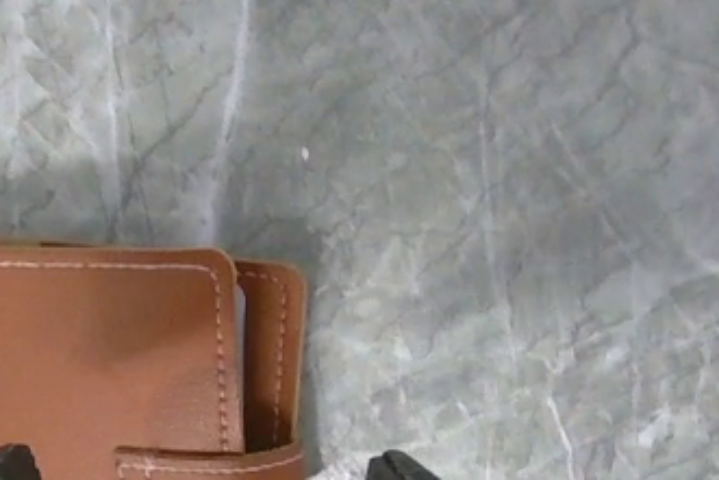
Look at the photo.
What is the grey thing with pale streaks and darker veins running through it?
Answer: It is a flat surface with a marble-like pattern.
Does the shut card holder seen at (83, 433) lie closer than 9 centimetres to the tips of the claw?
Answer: Yes.
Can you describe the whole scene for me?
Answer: A brown, leather-look wallet or holder with light stitching lies on a grey marbled surface, partly cut off by the left and bottom edges. Dark tips, probably the gripper's fingers, poke in along the bottom edge. The rest of the surface is mostly bare.
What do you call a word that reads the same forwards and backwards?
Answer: A word that reads the same in both directions is called a palindrome.
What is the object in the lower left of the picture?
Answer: A brown leather-like wallet or cardholder
